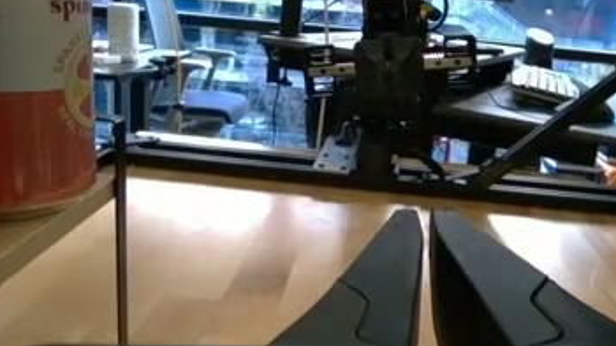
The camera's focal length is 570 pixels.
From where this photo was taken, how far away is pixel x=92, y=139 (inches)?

That's 11.1 inches.

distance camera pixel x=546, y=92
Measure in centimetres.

Looks like 109.9 centimetres.

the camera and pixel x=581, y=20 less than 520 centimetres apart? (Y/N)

Y

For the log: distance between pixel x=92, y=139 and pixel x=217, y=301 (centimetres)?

Around 24.1 centimetres.

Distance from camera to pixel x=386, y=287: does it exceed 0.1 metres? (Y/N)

N

